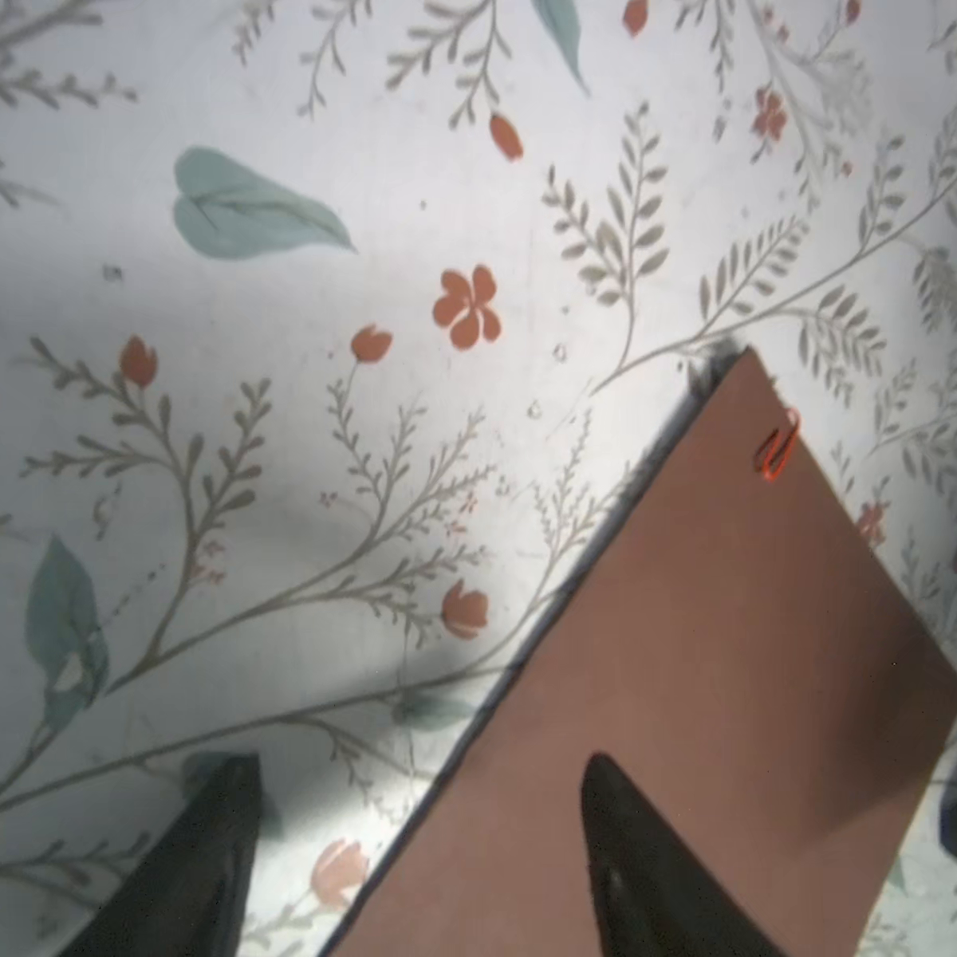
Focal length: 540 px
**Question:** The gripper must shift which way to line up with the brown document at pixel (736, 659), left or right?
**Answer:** Should be right.

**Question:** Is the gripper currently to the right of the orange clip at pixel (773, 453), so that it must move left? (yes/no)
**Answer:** No.

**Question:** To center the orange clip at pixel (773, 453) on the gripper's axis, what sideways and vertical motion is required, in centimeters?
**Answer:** Move the gripper 9.9 centimeters right and 2.7 centimeters up.

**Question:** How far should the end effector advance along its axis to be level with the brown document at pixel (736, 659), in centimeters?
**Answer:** 4.5 centimeters ahead.

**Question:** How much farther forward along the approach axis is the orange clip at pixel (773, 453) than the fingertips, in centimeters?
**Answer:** Around 7.2 centimeters forward.

